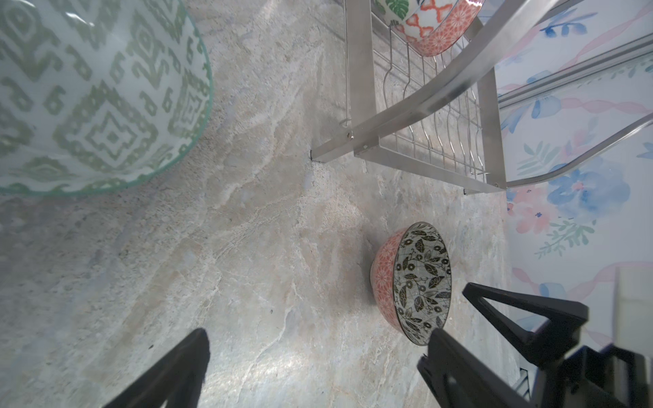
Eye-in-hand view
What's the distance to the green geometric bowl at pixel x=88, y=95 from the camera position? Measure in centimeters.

13.0 centimetres

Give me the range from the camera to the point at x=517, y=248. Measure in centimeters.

66.3 centimetres

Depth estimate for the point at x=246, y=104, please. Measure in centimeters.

19.8 centimetres

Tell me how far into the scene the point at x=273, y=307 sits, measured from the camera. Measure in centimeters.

19.7 centimetres

